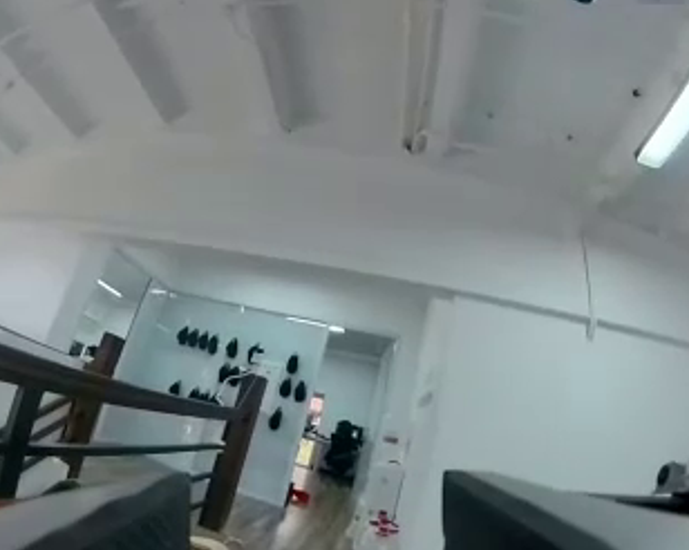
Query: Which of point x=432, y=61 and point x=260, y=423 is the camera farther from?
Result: Probably point x=260, y=423.
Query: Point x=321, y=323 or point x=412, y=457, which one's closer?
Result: Point x=412, y=457, it seems.
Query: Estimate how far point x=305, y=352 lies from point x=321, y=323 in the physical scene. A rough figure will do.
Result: 0.4 m
